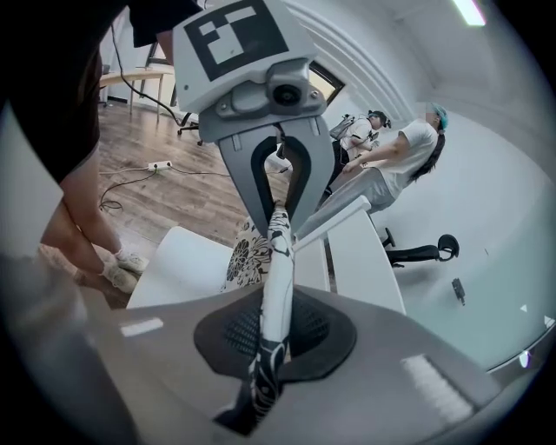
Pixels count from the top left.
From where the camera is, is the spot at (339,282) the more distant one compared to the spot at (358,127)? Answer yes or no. no
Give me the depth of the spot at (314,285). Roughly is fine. 263 mm
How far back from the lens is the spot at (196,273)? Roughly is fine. 359 mm
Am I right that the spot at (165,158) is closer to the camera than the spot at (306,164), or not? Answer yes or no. no
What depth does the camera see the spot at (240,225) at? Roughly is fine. 1088 mm
